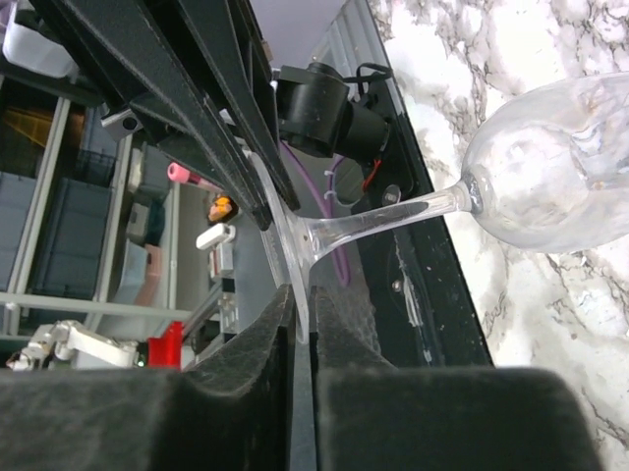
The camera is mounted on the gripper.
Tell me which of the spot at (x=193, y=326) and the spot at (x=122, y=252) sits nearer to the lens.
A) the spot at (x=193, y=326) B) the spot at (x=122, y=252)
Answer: A
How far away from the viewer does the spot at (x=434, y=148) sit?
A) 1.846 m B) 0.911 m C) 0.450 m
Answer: C
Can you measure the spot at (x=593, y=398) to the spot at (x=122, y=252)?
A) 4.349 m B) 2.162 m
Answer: B
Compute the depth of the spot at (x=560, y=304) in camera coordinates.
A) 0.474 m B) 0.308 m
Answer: B
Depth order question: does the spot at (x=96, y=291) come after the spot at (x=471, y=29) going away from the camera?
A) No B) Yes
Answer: B
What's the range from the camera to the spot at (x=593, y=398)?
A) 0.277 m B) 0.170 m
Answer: A
